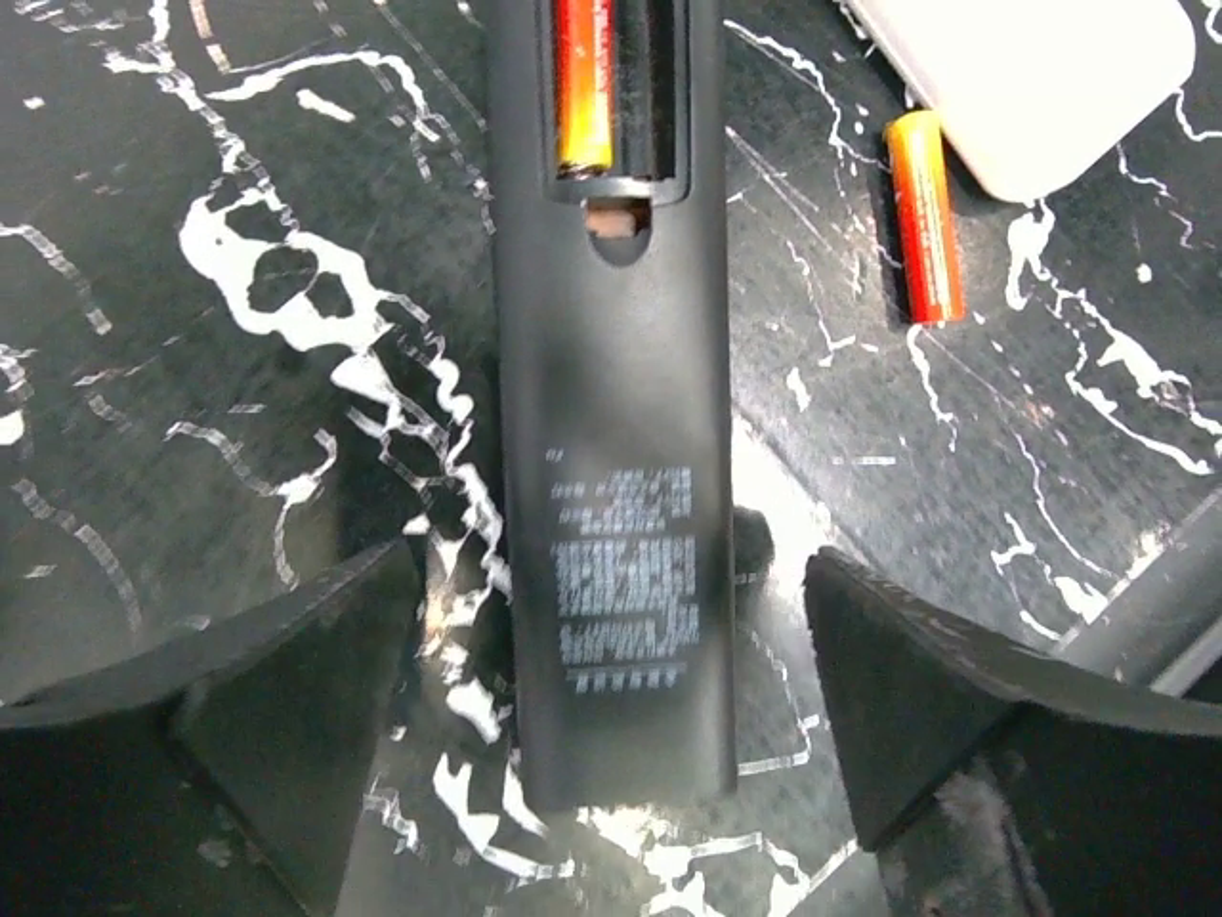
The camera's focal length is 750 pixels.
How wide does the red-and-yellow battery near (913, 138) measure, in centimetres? About 1.1 centimetres across.
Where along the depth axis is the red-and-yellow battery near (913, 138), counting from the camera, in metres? About 0.153 metres from the camera.
